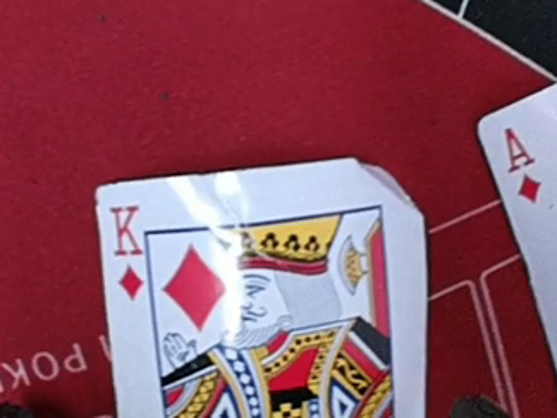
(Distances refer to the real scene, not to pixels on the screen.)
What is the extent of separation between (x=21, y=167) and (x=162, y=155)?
2.6 cm

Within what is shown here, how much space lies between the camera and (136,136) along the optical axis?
0.103m

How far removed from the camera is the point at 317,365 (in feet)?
0.327

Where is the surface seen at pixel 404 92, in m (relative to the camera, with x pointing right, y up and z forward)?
(0.025, 0.023, 0.112)

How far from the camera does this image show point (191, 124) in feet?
0.343

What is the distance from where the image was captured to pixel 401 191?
10.7 centimetres

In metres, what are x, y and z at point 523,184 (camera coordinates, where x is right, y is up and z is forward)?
(0.051, 0.004, 0.115)

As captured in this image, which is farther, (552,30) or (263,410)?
(552,30)

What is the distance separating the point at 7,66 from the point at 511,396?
0.402 feet

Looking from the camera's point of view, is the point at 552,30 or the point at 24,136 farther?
the point at 552,30

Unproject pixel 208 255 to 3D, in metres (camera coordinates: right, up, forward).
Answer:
(-0.011, -0.008, 0.097)

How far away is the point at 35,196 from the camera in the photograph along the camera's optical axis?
0.099 meters

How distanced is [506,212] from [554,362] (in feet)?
0.120

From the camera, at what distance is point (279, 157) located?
107 mm

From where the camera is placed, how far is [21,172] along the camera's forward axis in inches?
3.89

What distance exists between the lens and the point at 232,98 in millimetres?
106

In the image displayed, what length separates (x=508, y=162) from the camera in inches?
4.50

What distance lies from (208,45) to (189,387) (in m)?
0.062

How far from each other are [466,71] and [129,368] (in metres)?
0.087

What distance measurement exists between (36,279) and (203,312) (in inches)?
1.23
